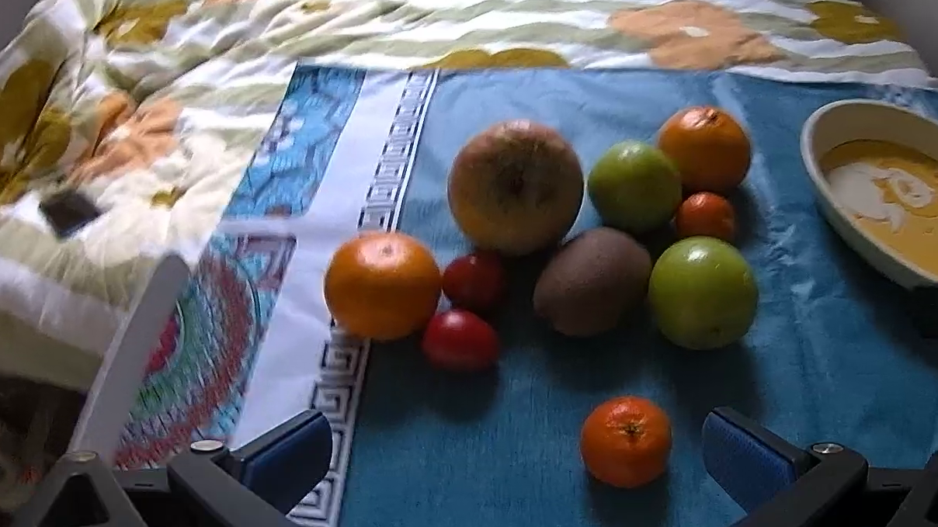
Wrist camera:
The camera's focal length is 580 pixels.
From where the picture was taken, the green apple at (x=701, y=289) is about 10.2 inches away.
The real-world width of the kiwi is close to 2.4 inches.
Measured in 3D, the distance from the kiwi at (x=593, y=282) to the bowl at (x=843, y=122) is 10.5 inches.
In the comparison between the bowl and the kiwi, the closer to the camera is the kiwi.
